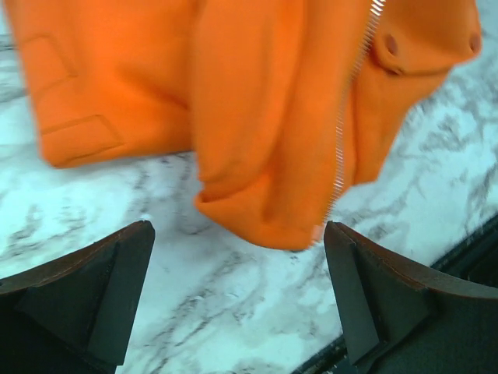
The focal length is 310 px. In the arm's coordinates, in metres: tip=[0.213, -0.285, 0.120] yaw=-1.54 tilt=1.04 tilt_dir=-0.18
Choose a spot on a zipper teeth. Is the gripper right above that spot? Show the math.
Zipper teeth: pixel (339, 146)
Going straight down, the gripper lands at: (199, 230)
Offset right in the picture ≈ 0.078 m
Offset up in the picture ≈ 0.055 m
Picture right, in the arm's axes = (cos(yaw), sin(yaw)) = (cos(-1.54), sin(-1.54)) = (0.031, -1.000)
Picture up, in the arm's axes = (-sin(yaw), cos(yaw)) = (1.000, 0.031)
Move = offset right · picture right + offset up · picture up = 0.078 · (0.031, -1.000) + 0.055 · (1.000, 0.031) = (0.057, -0.076) m
New position = tip + move = (0.213, -0.285) + (0.057, -0.076) = (0.270, -0.361) m
Length of the move = √(0.057² + (-0.076)²) = 0.095 m
Lined up (within 0.02 m)? 0.095 ≥ 0.02, so no
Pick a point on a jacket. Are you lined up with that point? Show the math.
Jacket: pixel (289, 95)
Going straight down, the gripper lands at: (199, 230)
Offset right in the picture ≈ 0.035 m
Offset up in the picture ≈ 0.078 m
Picture right, in the arm's axes = (cos(yaw), sin(yaw)) = (cos(-1.54), sin(-1.54)) = (0.031, -1.000)
Picture up, in the arm's axes = (-sin(yaw), cos(yaw)) = (1.000, 0.031)
Move = offset right · picture right + offset up · picture up = 0.035 · (0.031, -1.000) + 0.078 · (1.000, 0.031) = (0.079, -0.033) m
New position = tip + move = (0.213, -0.285) + (0.079, -0.033) = (0.292, -0.318) m
Length of the move = √(0.079² + (-0.033)²) = 0.086 m
Lined up (within 0.02 m)? 0.086 ≥ 0.02, so no
